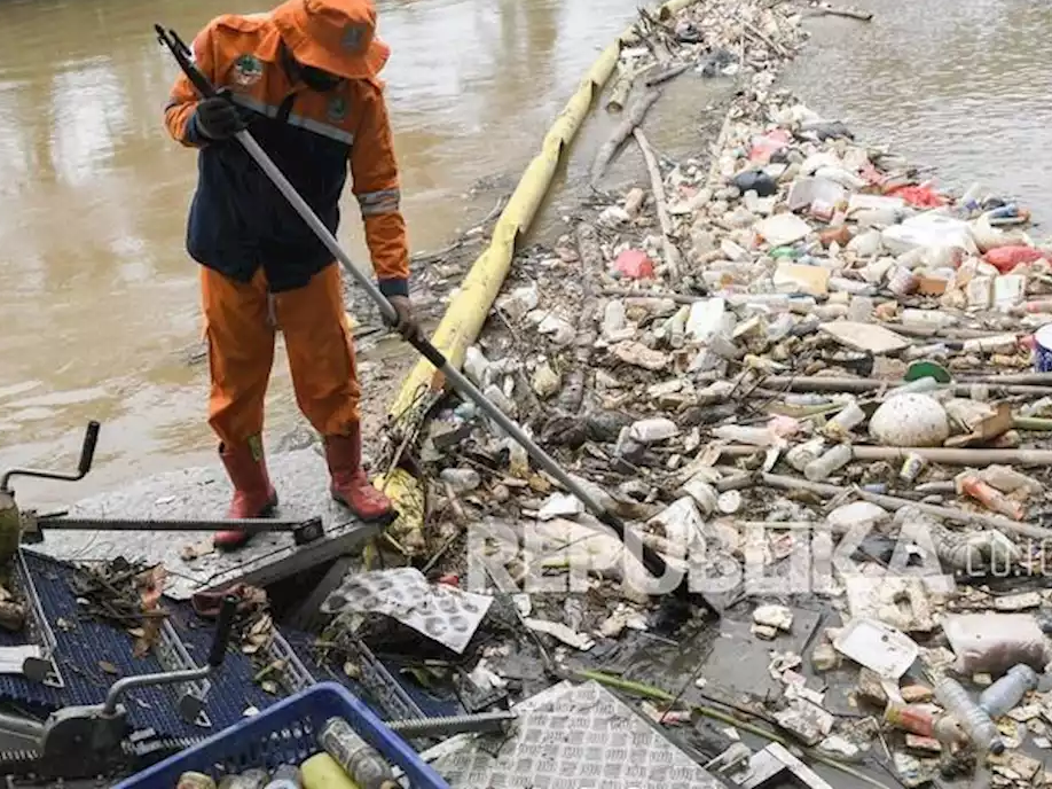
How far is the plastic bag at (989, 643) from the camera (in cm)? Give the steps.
Endpoints: (950, 645), (1048, 640)
Physical size ≈ 26.6 cm
Size in the image = √((1048 − 950)² + (645 − 640)²) = 98 px
Focal length ≈ 1160 px
Distance = focal length × physical size / size in the image = 1160 × 26.6 / 98 = 314.9 cm
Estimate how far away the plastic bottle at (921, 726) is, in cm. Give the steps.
Endpoints: (884, 714), (968, 737)
Physical size ≈ 22.2 cm
Size in the image = √((968 − 884)² + (737 − 714)²) = 87 px
Distance = focal length × physical size / size in the image = 1160 × 22.2 / 87 = 296.0 cm
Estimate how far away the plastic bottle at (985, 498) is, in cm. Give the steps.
Endpoints: (957, 476), (1018, 519)
Physical size ≈ 24.6 cm
Size in the image = √((1018 − 957)² + (519 − 476)²) = 75 px
Distance = focal length × physical size / size in the image = 1160 × 24.6 / 75 = 380.5 cm
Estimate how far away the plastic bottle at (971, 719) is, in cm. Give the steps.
Endpoints: (940, 679), (995, 749)
Physical size ≈ 22.5 cm
Size in the image = √((995 − 940)² + (749 − 679)²) = 89 px
Distance = focal length × physical size / size in the image = 1160 × 22.5 / 89 = 293.3 cm
